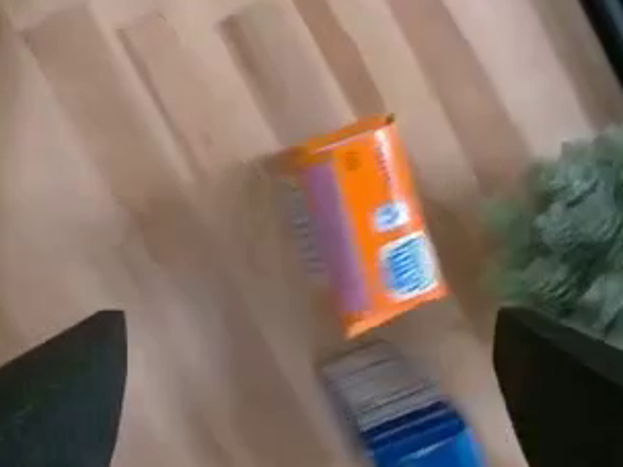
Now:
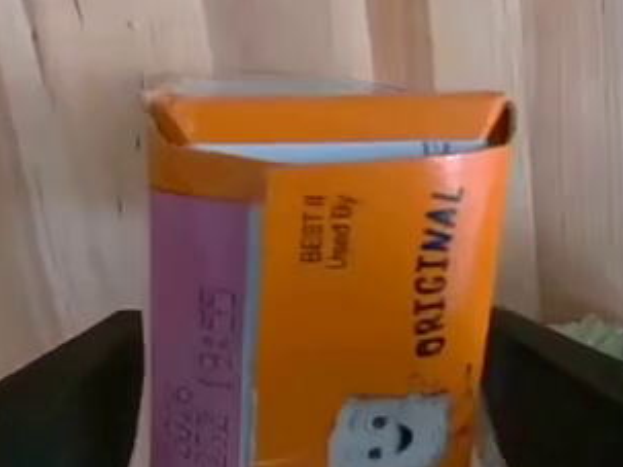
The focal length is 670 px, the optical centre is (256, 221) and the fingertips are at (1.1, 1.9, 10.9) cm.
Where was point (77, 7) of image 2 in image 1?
[208, 141]
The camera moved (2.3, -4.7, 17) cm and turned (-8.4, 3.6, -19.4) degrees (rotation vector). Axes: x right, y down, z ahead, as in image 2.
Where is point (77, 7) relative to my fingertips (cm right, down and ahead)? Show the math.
Same point in image 1: (208, 141)
Lens distortion: small
Corrected for the turn = (208, 141) rotated by (8.4, -3.6, 19.4) degrees = (211, 21)
Parallax in x = 211 - 77 = 134 px
Pixels from centre = 211 - 256 = -45 px
Depth = (focal length * move right - pixels from centre * move ahead) / parallax = (670 * 2.3 - (-45) * 17) / 134 = (1541 - (-765)) / 134 = 2306 / 134 = 17.2 cm
Right of the camera = (x - centre x) * depth / focal length = (77 - 256) * 17.2 / 670 = -4.6 cm
Down from the camera = (y - centre y) * depth / focal length = (7 - 221) * 17.2 / 670 = -5.5 cm
Offset = (right, down, depth) - fingertips = (-4.6, -5.5, 17.2) - (1.1, 1.9, 10.9) = (-5.7, -7.4, 6.3) cm
If I closed now, would that point be between the fingertips? no
